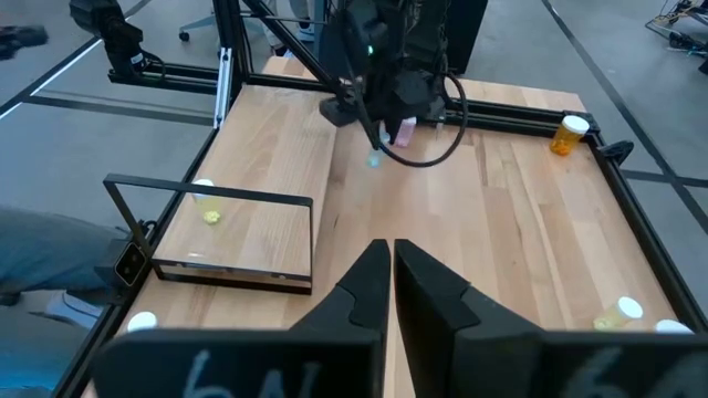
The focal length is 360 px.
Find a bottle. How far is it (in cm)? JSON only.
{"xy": [573, 127], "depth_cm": 66.0}
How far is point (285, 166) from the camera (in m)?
0.563
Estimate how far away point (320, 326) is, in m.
0.058
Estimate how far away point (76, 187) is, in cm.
172.7
